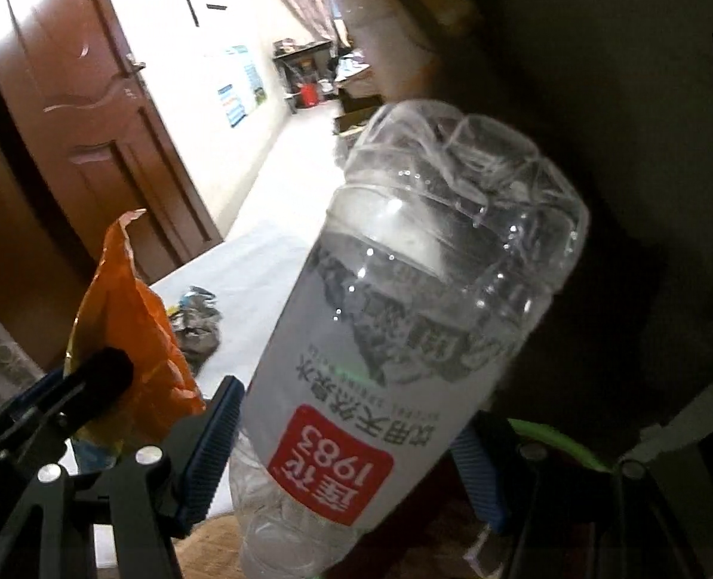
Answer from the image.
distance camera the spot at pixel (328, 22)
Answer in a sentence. From where the picture was taken, the spot at pixel (328, 22) is about 3270 millimetres away.
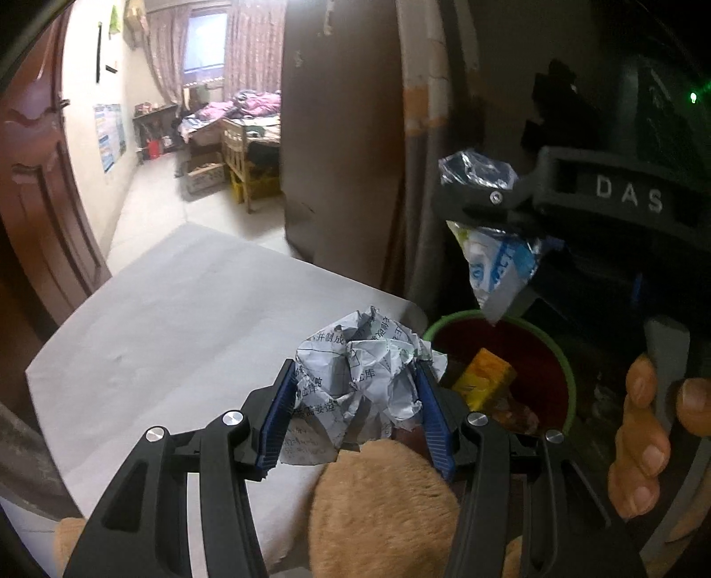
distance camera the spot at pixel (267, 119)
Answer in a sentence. From where the picture was taken, the spot at pixel (267, 119) is about 1747 millimetres away.
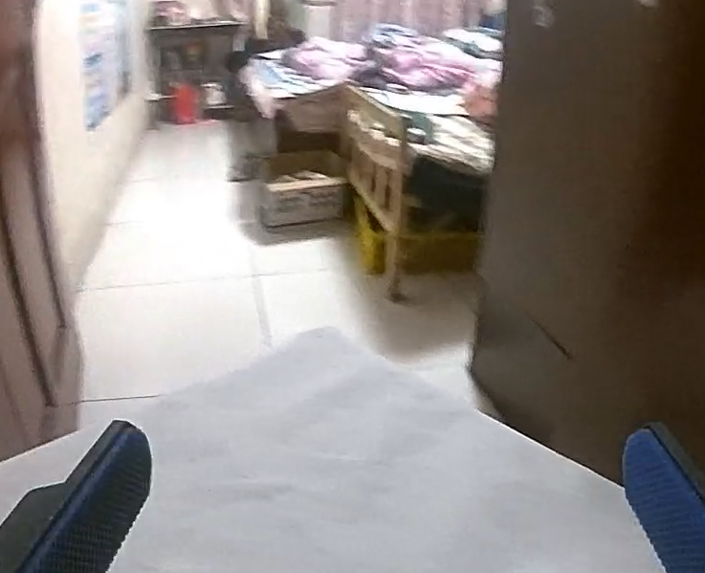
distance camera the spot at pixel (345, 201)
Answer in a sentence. From where the picture was taken, the spot at pixel (345, 201) is about 2129 millimetres away.
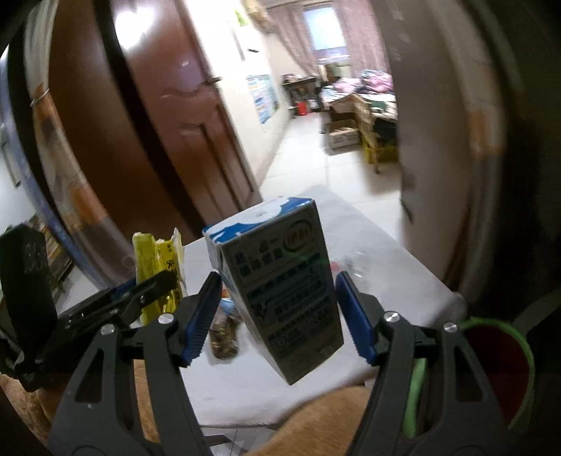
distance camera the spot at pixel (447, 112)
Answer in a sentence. From where the picture was taken, the spot at pixel (447, 112) is about 247 millimetres away.
